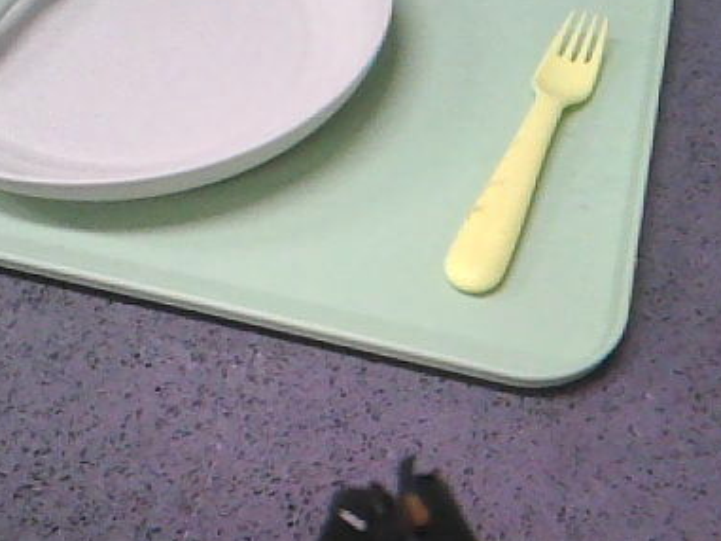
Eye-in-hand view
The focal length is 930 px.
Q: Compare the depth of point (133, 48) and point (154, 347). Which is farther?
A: Point (133, 48)
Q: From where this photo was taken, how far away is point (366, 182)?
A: 0.370 m
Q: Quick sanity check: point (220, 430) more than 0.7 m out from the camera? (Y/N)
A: N
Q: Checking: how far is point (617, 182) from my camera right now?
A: 0.369 m
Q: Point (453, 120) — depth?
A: 0.391 m
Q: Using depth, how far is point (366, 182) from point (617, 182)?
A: 0.099 m
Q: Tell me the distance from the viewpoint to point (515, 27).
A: 0.427 m
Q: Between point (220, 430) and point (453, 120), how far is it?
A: 0.167 m
